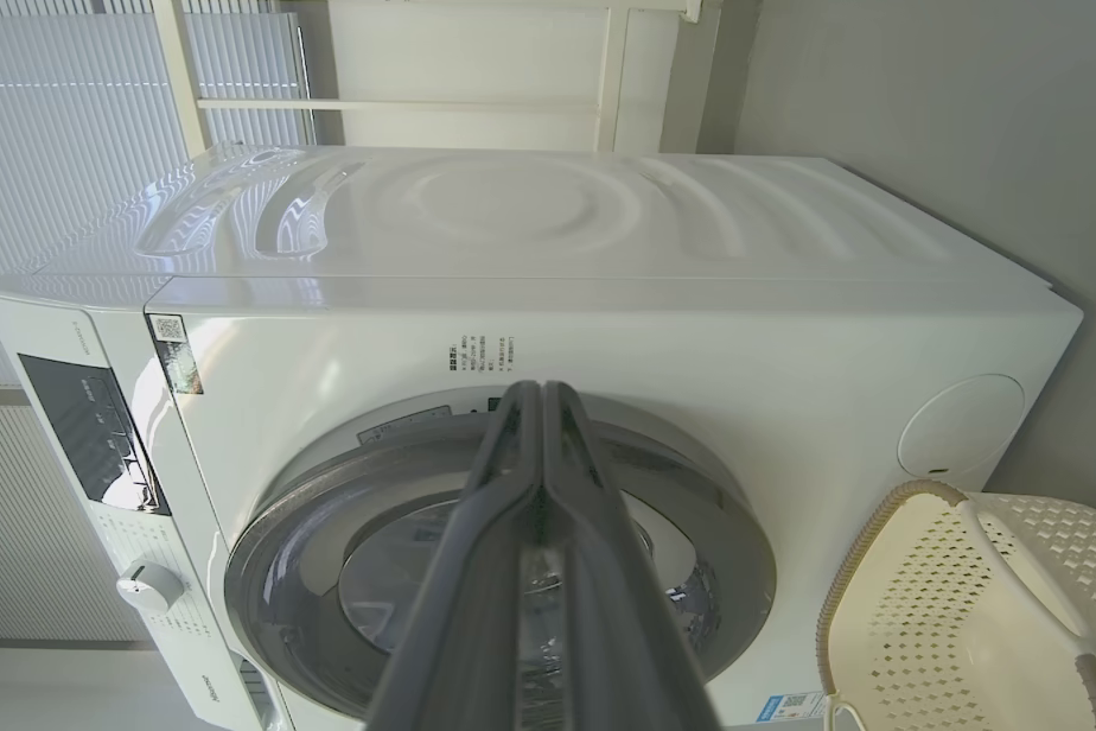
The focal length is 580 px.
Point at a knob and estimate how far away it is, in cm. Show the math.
Location: (147, 586)
Endpoints: (128, 568), (172, 605)
Size in the image = √((172 − 128)² + (605 − 568)²) = 57 px
Physical size ≈ 5.0 cm
Depth = focal length × physical size / size in the image = 580 × 5.0 / 57 = 50.9 cm
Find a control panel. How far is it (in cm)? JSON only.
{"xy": [78, 421], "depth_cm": 42.4}
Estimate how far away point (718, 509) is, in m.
0.402
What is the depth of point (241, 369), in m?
0.390
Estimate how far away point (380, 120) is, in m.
1.091
